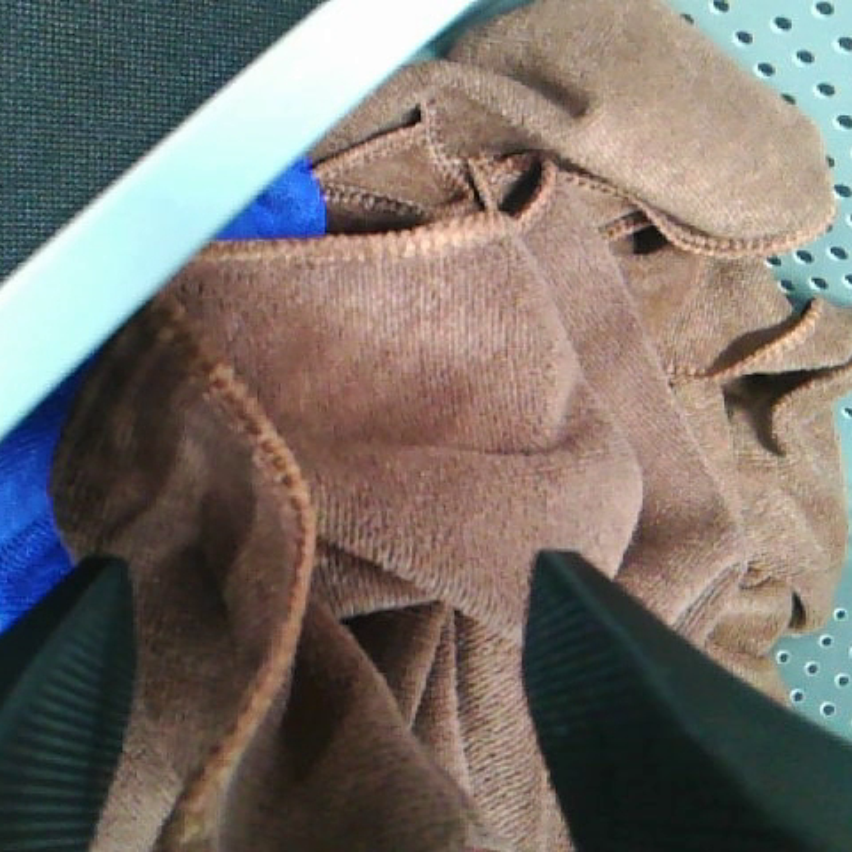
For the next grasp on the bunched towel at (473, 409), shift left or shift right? right
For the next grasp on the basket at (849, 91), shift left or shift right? right
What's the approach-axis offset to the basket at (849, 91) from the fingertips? ~11.5 centimetres
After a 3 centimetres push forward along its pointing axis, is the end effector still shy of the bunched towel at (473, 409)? yes
